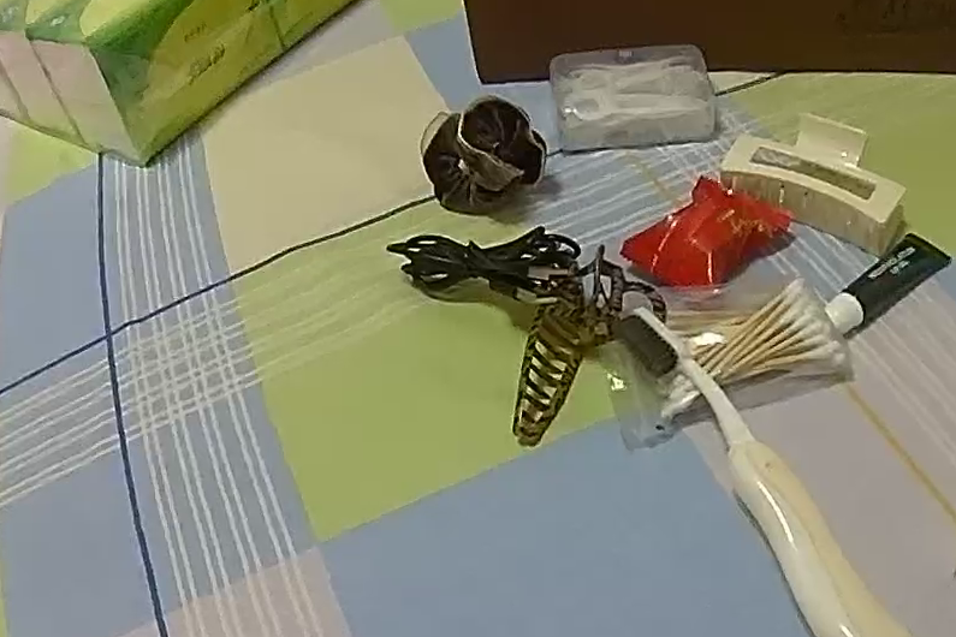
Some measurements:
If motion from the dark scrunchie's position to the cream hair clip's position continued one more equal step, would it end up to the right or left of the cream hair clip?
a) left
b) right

b

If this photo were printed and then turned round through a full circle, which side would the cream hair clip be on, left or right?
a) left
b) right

b

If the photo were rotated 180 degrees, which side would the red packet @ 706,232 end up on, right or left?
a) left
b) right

a

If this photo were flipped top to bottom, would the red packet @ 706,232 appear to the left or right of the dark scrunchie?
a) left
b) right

b

